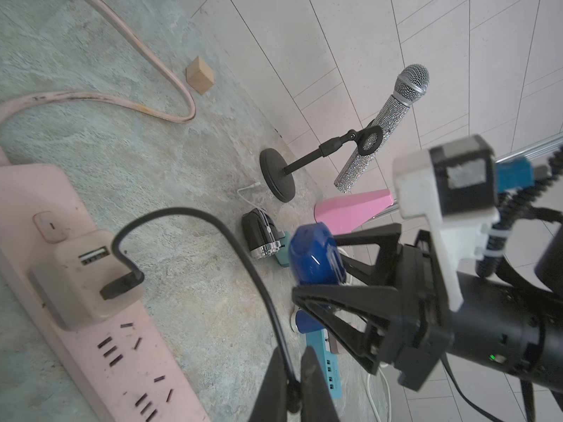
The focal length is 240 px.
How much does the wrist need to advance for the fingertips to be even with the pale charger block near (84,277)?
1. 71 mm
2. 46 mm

2.

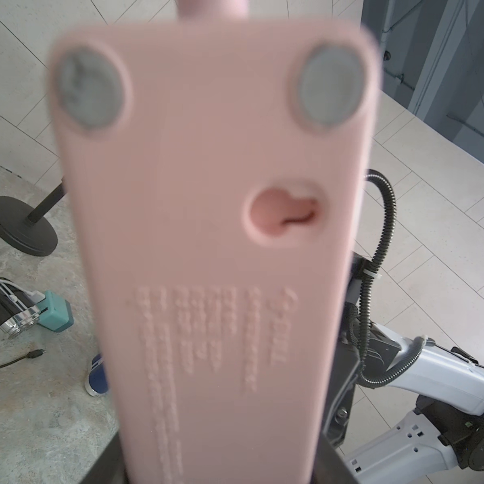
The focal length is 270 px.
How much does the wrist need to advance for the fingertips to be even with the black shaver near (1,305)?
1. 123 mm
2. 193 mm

2.

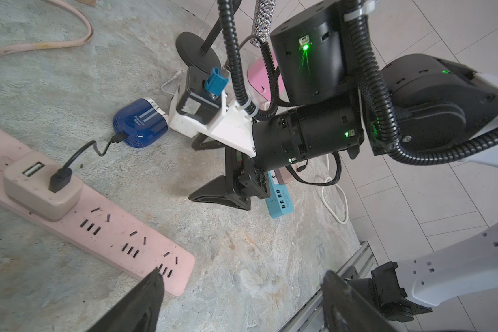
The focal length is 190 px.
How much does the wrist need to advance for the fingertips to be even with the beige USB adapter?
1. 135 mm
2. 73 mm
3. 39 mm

2.

